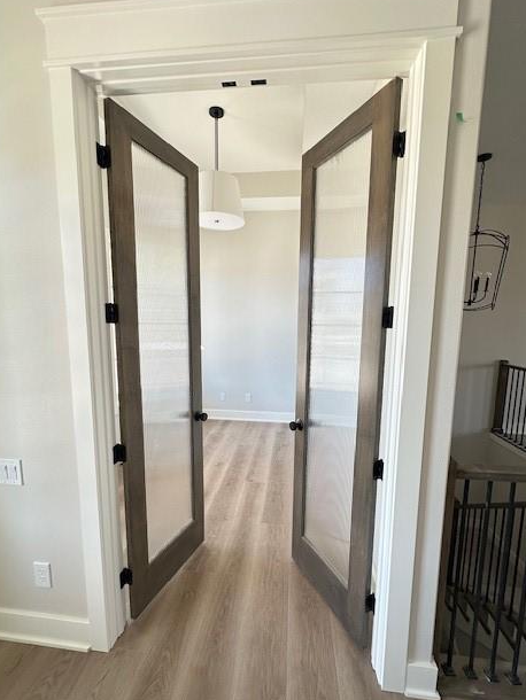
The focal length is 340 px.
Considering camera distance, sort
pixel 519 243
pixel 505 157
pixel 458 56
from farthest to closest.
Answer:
pixel 519 243
pixel 505 157
pixel 458 56

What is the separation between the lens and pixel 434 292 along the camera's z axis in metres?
1.20

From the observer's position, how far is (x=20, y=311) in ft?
4.68

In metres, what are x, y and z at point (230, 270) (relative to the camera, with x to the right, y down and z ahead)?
(-0.47, -1.15, 4.92)

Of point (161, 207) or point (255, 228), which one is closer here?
point (161, 207)

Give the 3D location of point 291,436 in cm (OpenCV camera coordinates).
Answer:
(37, 113, 439)

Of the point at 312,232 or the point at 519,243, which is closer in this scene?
the point at 312,232

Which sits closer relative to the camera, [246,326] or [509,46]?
[509,46]

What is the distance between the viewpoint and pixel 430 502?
4.20ft

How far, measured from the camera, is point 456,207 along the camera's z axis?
1179 millimetres

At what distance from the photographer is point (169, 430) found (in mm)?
1869

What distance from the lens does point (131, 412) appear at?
60.1 inches

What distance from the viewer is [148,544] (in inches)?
68.2

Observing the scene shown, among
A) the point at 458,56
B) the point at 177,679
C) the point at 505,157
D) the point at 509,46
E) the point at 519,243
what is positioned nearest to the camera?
the point at 458,56

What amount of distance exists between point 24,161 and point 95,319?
672 millimetres

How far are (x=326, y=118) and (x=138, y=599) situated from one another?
9.20ft

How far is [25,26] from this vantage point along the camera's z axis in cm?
129

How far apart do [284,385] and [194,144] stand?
317 cm

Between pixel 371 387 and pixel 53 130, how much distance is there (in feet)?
5.25

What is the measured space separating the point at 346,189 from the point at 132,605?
2227 millimetres

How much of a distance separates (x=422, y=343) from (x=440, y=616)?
1167 mm

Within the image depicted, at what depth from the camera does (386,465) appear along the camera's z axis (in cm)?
135

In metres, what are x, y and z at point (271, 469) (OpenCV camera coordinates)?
(0.09, 1.22, 3.44)
